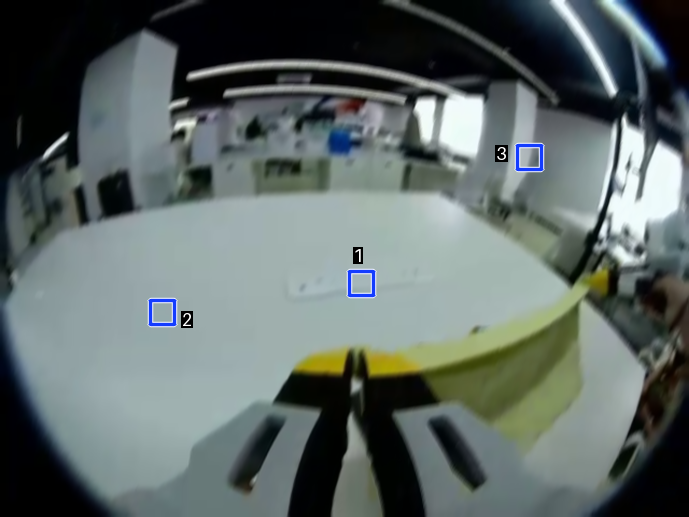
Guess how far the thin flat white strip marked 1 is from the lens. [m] I'd estimate 0.42m.
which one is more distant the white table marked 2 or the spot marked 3 The spot marked 3 is further away.
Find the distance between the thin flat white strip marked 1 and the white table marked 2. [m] 0.38m
